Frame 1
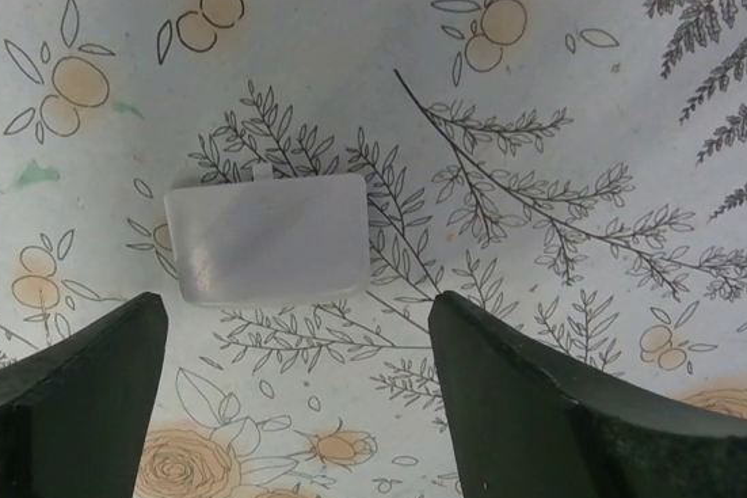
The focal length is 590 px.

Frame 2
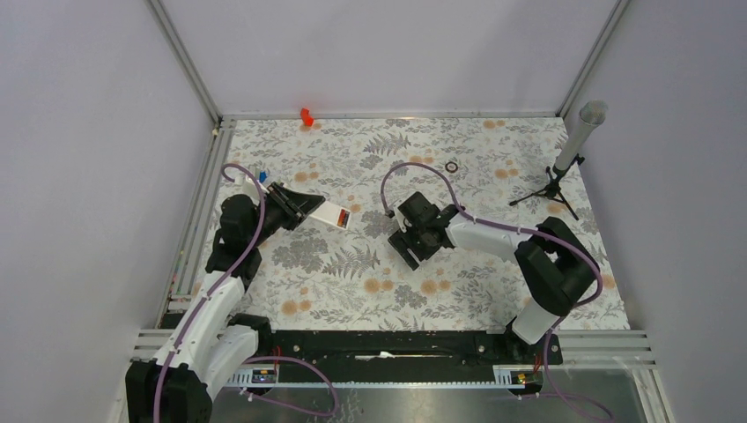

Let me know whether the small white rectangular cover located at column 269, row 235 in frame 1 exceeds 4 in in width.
no
